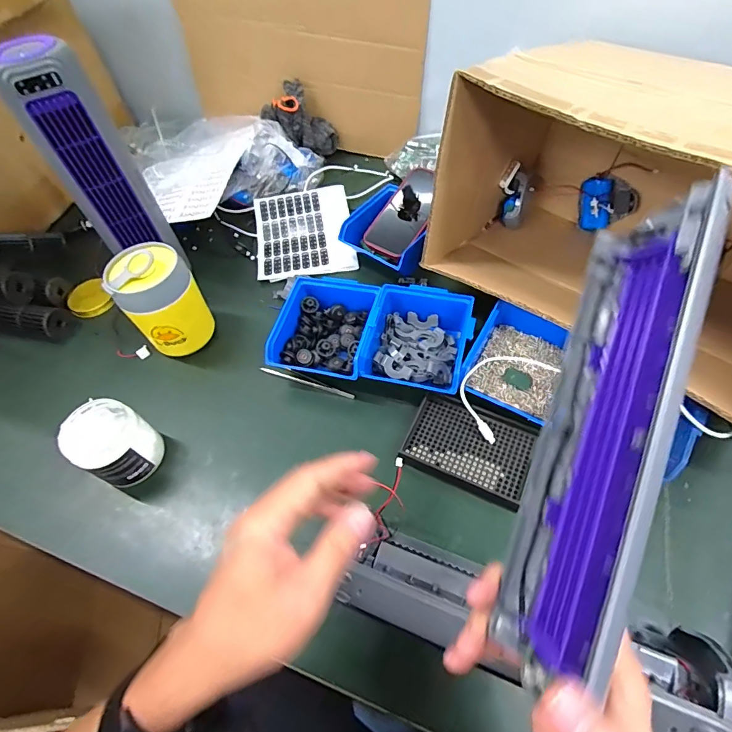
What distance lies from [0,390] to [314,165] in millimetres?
619

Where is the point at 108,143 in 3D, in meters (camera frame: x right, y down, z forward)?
(-0.300, -0.259, 0.489)

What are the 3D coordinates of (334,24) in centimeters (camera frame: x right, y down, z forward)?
(-5.6, -60.1, 74.0)

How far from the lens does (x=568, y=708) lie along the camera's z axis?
0.169 metres

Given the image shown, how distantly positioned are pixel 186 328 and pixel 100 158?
21.9cm

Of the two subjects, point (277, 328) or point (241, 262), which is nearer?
point (277, 328)

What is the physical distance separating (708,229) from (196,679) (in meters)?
0.356

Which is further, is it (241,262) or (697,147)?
(241,262)

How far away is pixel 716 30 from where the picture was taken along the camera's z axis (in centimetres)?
66.2

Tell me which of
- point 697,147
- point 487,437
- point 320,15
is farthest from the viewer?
point 320,15

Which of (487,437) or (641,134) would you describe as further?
(487,437)

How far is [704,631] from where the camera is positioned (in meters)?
0.369

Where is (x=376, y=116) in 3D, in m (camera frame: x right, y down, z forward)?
(0.021, -0.481, 0.811)

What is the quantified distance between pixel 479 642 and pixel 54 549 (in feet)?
1.564

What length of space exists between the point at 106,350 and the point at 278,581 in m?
0.516

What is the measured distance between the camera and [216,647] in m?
0.241

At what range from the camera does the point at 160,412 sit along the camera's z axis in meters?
0.556

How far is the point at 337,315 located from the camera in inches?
22.78

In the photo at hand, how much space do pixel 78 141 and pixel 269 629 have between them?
0.539 metres

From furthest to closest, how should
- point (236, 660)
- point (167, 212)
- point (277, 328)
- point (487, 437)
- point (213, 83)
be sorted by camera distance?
point (213, 83)
point (167, 212)
point (277, 328)
point (487, 437)
point (236, 660)

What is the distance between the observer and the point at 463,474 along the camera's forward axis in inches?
17.77

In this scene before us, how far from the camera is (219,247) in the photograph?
2.363 feet

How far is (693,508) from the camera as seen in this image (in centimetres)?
42.8
